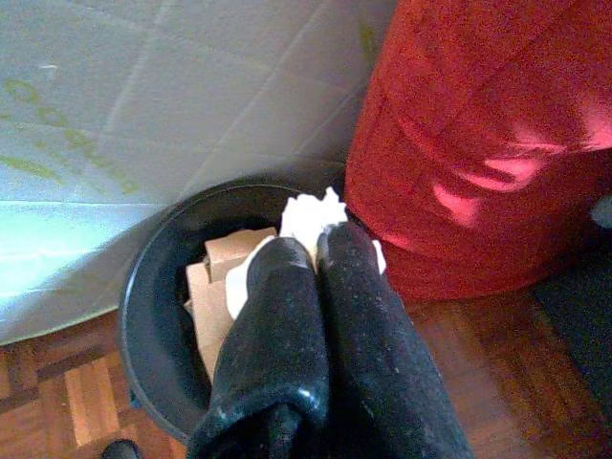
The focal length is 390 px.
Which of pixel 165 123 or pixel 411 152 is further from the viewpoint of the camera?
pixel 165 123

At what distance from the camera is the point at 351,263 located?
75 millimetres

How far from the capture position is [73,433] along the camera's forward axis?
2.221 ft

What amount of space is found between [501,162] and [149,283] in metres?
0.41

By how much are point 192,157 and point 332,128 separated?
177 mm

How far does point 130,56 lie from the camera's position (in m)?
0.27

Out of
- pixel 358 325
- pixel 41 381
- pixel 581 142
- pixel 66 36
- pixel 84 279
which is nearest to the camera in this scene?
pixel 358 325

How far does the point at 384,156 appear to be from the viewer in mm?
314

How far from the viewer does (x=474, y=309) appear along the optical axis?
682 mm

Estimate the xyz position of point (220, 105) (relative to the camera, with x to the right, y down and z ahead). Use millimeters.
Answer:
(-79, -116, 366)

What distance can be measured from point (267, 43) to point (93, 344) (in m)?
0.65

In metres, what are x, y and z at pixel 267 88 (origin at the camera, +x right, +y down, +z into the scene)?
(-0.035, -0.134, 0.370)

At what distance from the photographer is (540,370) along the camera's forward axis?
65.8 cm

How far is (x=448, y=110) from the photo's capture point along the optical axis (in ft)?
0.75

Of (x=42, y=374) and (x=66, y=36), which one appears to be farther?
(x=42, y=374)

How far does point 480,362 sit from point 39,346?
2.638 feet

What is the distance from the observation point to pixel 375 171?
13.38 inches

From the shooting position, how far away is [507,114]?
0.21m

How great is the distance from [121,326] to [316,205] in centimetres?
38.9

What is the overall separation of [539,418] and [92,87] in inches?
30.76

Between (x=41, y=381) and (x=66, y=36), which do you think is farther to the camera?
(x=41, y=381)

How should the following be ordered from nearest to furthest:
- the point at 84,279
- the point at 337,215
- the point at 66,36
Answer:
the point at 337,215, the point at 66,36, the point at 84,279

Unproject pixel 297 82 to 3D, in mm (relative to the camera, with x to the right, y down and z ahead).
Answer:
(-5, -143, 380)
